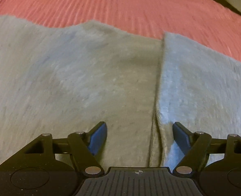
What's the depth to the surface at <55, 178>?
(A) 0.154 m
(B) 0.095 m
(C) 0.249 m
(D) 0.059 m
D
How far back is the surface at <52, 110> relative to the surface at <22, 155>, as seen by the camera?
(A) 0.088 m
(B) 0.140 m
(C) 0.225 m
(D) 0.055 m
A
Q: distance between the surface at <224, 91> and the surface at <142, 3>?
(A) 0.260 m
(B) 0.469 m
A
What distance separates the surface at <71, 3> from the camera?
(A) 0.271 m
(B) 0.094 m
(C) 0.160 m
A
